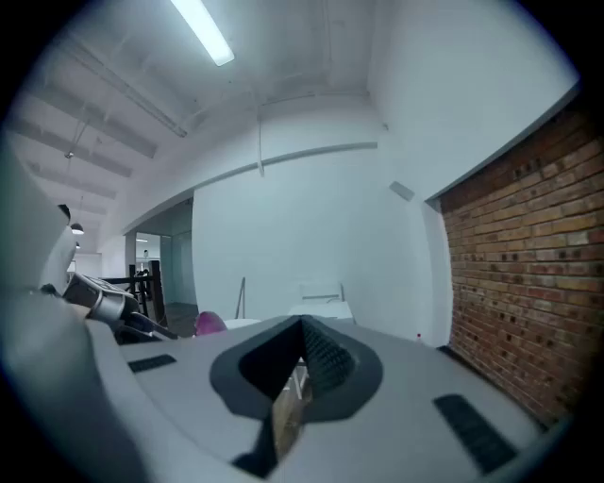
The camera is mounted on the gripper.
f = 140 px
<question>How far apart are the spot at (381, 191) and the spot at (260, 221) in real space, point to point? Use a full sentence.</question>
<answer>Going straight from the spot at (381, 191) to the spot at (260, 221) covers 1.17 m.</answer>
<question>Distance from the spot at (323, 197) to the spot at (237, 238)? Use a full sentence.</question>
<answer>distance from the spot at (237, 238) to the spot at (323, 197) is roughly 0.93 m</answer>
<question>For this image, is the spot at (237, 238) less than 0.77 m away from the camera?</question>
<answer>No</answer>
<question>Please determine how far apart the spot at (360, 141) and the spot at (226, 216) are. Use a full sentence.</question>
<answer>The segment joining the spot at (360, 141) and the spot at (226, 216) has a length of 1.59 m.</answer>
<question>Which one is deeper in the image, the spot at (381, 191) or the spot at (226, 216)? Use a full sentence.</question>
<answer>Given the spot at (226, 216) and the spot at (381, 191), the farther one from the lens is the spot at (226, 216).</answer>
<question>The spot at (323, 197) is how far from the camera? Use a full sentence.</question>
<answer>The depth of the spot at (323, 197) is 1.25 m.</answer>
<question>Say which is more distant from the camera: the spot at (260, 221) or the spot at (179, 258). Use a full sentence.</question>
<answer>Between the spot at (260, 221) and the spot at (179, 258), the one lying at greater depth is the spot at (179, 258).</answer>
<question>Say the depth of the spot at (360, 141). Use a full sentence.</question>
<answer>The distance from the camera to the spot at (360, 141) comes out to 1.20 m.</answer>
